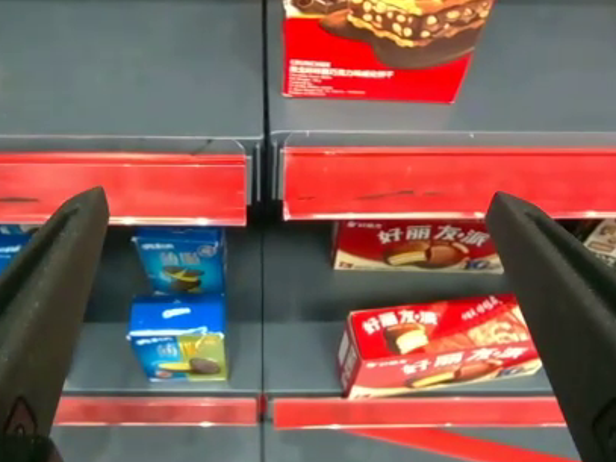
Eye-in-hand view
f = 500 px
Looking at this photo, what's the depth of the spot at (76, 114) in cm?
26.5 cm

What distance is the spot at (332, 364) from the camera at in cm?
62.5 cm

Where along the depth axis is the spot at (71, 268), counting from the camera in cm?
9.6 cm

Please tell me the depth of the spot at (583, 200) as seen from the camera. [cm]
29.8 cm

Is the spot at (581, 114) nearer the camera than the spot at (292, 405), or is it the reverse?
the spot at (581, 114)

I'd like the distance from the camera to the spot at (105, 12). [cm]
32.7 cm

